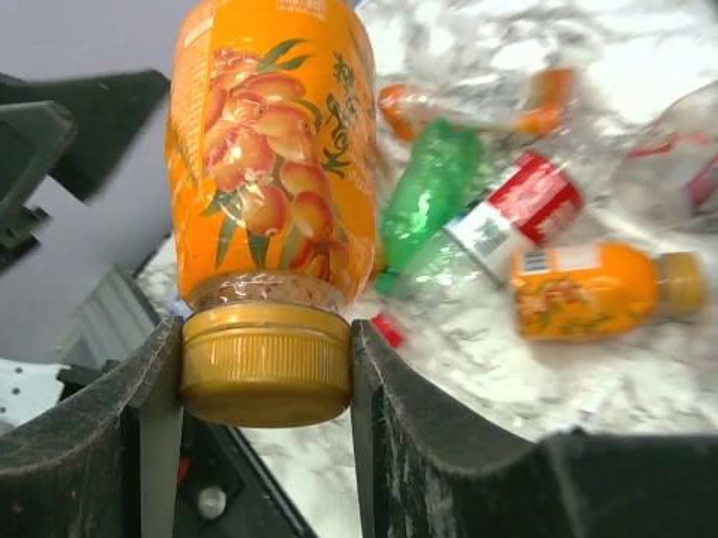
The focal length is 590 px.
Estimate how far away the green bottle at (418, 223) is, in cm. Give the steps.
Actual size ~ 15.6 cm
Endpoints: (388, 294), (460, 126)
Apparent size = sqrt((460 - 388)**2 + (294 - 126)**2) = 183 px
Distance from the camera = focal length * actual size / apparent size = 590 * 15.6 / 183 = 50.3 cm
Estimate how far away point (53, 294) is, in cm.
77.3
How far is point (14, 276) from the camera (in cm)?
73.0
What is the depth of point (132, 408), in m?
0.096
